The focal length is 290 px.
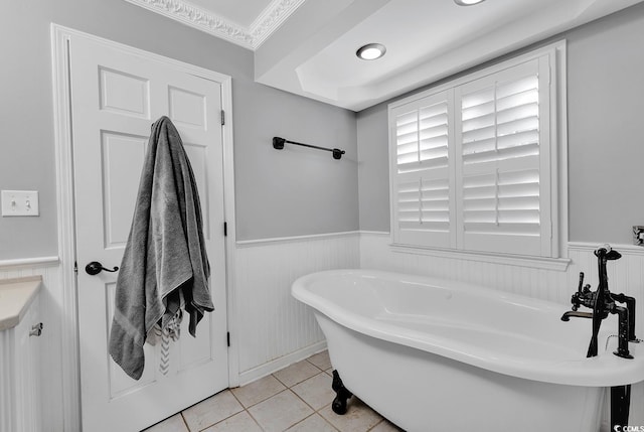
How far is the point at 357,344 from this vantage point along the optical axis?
4.91ft

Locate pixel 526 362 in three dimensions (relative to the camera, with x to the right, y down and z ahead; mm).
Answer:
(672, 479, 947)

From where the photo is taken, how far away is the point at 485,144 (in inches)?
74.9

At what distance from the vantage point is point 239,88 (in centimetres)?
201

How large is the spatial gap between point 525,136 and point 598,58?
1.54 ft

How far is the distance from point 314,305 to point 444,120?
1613 mm

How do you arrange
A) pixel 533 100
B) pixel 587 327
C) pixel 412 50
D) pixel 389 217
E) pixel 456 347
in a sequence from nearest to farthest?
pixel 456 347 → pixel 587 327 → pixel 533 100 → pixel 412 50 → pixel 389 217

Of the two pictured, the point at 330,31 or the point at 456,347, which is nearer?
the point at 456,347

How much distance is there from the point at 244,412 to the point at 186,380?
1.30 feet

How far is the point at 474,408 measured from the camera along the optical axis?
1.13 metres

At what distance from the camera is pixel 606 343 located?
109 cm

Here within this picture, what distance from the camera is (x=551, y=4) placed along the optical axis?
60.7 inches

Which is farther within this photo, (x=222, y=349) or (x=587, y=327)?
(x=222, y=349)

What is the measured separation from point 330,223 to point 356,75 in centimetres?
125

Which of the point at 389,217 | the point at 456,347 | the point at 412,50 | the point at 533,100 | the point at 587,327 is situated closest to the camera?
the point at 456,347

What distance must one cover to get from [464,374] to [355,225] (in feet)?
5.83

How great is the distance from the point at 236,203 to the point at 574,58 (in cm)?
217

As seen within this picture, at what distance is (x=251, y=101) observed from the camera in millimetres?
2074

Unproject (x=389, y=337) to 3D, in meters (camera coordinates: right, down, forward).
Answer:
(0.29, 0.53, 1.25)

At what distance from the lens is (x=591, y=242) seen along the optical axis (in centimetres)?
156

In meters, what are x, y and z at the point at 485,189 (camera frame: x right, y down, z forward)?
(1.08, -0.17, 1.91)

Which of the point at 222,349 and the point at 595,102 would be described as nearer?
the point at 595,102

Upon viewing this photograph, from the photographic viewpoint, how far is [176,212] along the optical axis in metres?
1.39
